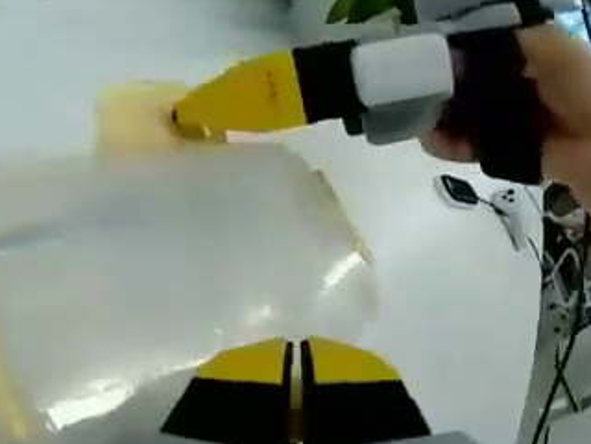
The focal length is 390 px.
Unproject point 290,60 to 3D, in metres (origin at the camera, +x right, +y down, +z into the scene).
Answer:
(-0.002, -0.052, 0.117)

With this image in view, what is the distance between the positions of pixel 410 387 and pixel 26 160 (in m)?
0.302

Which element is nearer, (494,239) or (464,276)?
(464,276)

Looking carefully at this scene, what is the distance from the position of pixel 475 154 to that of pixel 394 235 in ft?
0.634

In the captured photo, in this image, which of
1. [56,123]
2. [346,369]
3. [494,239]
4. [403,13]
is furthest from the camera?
[494,239]

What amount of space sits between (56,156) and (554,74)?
0.256 meters

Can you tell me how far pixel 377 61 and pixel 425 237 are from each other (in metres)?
0.332

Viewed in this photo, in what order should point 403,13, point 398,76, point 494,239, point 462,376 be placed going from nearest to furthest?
point 398,76, point 462,376, point 403,13, point 494,239

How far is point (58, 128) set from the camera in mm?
194

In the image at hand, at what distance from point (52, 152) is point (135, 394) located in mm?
135

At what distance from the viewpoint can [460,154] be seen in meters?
0.193

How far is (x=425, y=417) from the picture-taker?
0.890 ft

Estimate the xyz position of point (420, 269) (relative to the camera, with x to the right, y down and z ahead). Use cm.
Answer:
(12.4, 5.0, 37.8)

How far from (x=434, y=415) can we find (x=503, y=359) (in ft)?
0.579

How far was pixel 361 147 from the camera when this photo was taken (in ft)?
1.418

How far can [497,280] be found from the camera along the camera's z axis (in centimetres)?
50.2

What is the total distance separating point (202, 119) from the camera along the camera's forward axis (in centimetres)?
13.3

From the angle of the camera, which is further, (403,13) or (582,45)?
(403,13)

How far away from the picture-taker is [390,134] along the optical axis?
15.8 centimetres

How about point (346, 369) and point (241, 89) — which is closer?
point (346, 369)

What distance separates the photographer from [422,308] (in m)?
0.345

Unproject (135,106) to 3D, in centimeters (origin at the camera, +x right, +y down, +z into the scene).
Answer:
(-6.2, -4.3, 13.7)

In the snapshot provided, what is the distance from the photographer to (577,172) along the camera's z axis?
0.161 metres
